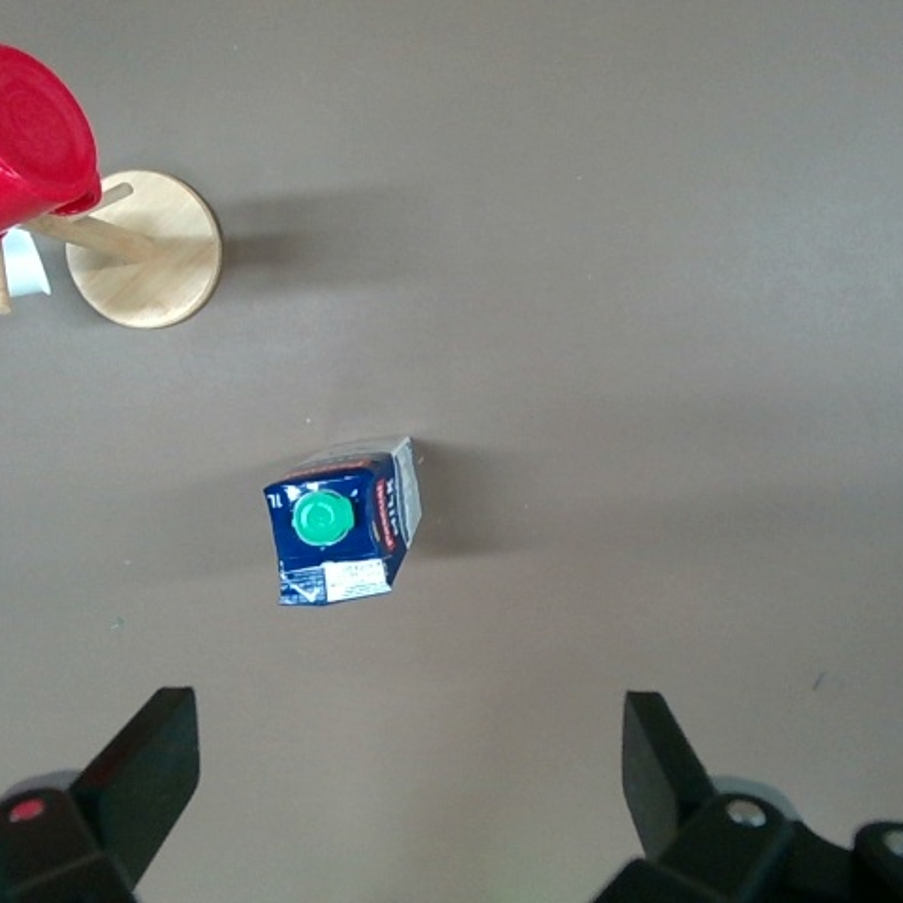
Along the viewing direction, how far away is the green cap?
Options: 42.6 cm | 92.6 cm
Answer: 42.6 cm
Hey, how wide's the green cap?
Options: 0.8 cm | 3.6 cm | 1.7 cm
Answer: 3.6 cm
